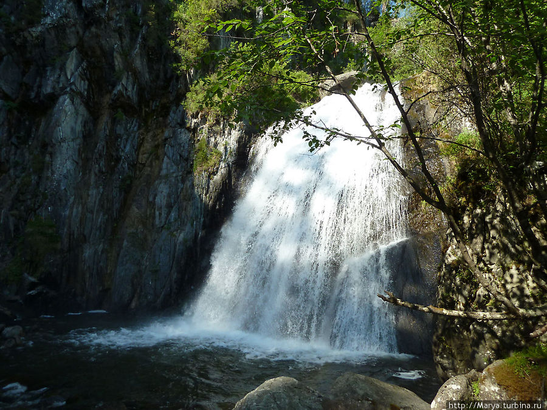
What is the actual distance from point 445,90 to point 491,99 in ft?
4.85

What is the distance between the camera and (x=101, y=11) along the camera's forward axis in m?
16.1

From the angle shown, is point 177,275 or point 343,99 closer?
point 177,275

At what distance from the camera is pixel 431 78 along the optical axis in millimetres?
10422

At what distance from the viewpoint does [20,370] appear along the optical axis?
306 inches

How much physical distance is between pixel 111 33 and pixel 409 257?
17522 mm

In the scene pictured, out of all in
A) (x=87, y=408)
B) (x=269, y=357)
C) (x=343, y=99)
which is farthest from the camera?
(x=343, y=99)

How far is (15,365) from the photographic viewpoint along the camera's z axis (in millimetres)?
8070

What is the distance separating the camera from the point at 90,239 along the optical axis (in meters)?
14.6

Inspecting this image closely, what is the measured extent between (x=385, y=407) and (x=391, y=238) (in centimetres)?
550

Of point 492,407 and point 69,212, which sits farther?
point 69,212

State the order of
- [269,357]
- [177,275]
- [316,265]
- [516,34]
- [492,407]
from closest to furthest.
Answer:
1. [516,34]
2. [492,407]
3. [269,357]
4. [316,265]
5. [177,275]

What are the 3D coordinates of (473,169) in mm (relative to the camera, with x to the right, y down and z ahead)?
(4121, -725, 6531)

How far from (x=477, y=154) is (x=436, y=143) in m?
3.35

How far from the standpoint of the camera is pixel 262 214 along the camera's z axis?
43.2 ft

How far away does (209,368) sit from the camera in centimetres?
775

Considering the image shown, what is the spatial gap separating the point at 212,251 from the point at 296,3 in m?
11.3

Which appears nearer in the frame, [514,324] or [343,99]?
[514,324]

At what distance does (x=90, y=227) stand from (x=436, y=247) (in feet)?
47.0

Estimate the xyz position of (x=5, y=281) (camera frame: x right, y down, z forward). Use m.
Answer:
(-11.62, 3.32, 13.74)

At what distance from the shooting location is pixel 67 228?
47.8 ft

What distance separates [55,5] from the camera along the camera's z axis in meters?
15.9

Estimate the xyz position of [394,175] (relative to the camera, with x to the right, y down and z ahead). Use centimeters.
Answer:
(399, -96, 1045)
